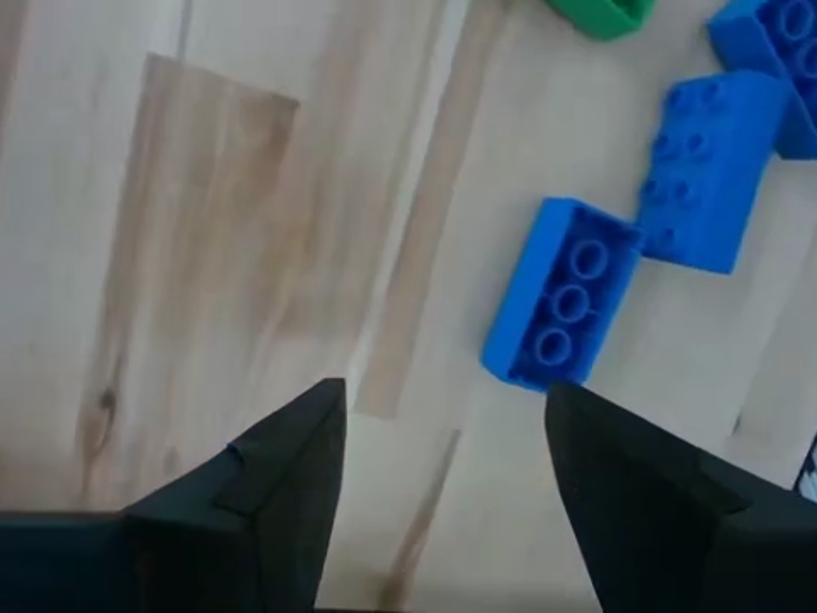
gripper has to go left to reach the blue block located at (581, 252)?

No

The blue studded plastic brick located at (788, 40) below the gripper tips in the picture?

No.

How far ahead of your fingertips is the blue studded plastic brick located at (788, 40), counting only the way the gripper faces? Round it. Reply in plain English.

The remaining forward travel before the fingers are even with the blue studded plastic brick located at (788, 40) is 11 centimetres.

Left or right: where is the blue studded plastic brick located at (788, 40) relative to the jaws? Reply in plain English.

From the hand's current position, the blue studded plastic brick located at (788, 40) is to the right.

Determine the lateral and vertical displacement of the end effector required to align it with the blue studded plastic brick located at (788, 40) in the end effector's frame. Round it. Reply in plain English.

The in-plane displacement from the gripper axis to the blue studded plastic brick located at (788, 40) amounts to 12 centimetres right and 8 centimetres up.

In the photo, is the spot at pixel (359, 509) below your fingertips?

Yes.

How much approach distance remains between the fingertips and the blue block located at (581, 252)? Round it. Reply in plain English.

In the pointing direction, the distance still to close between the jaws and the blue block located at (581, 252) is 9 centimetres.

